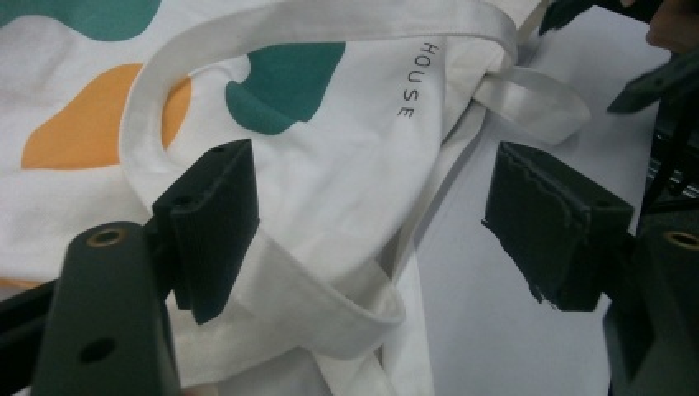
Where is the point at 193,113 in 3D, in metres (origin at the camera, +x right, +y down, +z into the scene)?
(-0.088, -0.048, 0.200)

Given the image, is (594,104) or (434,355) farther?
(594,104)

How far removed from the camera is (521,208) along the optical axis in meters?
0.094

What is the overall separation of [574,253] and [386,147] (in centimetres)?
12.5

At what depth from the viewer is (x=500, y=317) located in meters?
0.187

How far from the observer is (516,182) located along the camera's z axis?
0.096m

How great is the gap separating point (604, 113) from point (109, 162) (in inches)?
13.42

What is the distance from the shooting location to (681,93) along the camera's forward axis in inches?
6.21

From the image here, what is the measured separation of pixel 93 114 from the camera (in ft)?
0.654

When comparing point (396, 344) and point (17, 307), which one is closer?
point (17, 307)

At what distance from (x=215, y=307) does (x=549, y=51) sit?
344mm

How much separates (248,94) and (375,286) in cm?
12.5

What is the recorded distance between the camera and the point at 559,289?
0.081 metres

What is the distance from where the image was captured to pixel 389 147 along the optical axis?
190mm

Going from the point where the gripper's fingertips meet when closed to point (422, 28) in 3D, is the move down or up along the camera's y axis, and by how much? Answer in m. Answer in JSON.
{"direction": "up", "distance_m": 0.084}

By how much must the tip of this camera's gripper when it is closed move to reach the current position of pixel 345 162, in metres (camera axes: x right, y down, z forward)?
(-0.007, -0.014, 0.085)

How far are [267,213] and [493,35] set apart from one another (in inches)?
6.11

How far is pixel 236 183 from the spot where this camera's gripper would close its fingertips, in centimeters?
3.7

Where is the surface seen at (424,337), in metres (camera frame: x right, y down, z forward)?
(0.036, 0.068, 0.174)

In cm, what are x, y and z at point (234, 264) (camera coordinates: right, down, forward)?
(-3.1, 1.8, 9.5)

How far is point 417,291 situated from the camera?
18.6 centimetres

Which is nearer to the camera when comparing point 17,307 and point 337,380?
point 17,307

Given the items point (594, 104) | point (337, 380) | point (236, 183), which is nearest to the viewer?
point (236, 183)

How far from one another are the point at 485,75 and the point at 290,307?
7.90 inches

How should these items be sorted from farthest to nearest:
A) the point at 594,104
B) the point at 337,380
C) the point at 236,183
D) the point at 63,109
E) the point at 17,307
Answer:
the point at 594,104
the point at 63,109
the point at 337,380
the point at 236,183
the point at 17,307

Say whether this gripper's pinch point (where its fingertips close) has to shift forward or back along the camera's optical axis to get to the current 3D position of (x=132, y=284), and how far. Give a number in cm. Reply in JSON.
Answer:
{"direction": "back", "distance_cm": 4.6}

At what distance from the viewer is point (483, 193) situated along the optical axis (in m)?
0.227
